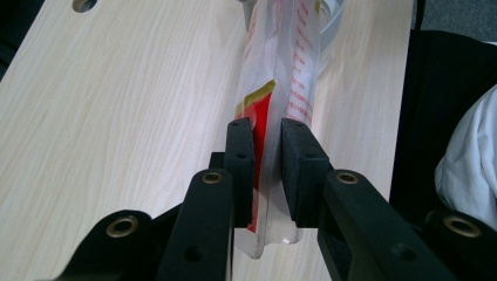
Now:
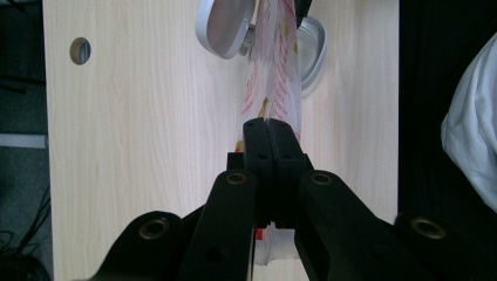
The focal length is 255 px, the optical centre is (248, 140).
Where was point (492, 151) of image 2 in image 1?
[493, 195]
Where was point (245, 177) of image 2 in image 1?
on the gripper
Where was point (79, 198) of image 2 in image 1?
[4, 145]
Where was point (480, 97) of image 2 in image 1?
[482, 135]
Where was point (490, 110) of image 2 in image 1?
[494, 148]
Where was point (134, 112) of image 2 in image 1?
[114, 67]
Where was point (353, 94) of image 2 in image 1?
[353, 98]
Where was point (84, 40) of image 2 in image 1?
out of view
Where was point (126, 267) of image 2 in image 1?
on the gripper
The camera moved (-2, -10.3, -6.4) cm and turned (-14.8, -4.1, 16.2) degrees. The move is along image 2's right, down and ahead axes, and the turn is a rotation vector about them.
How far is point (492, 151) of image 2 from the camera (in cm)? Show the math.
Match in image 1: (493, 195)
Lens distortion: small
With the camera's turn undone = (493, 195) rotated by (14.8, 4.1, -16.2) degrees = (531, 51)
Disparity in y = 51 - 151 = -100 px
Pixels from centre = 51 - 140 = -89 px
Depth = (focal length · move down - pixels from centre · move ahead) / disparity = (255 · (-10.3) - (-89) · (-6.4)) / (-100) = (-2626.5 - 569.6) / (-100) = -3196.1 / (-100) = 32.0 cm
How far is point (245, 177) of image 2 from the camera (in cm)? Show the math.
Match in image 1: it moves with the camera, so can't triangulate
Estimated depth ≈ 7.8 cm
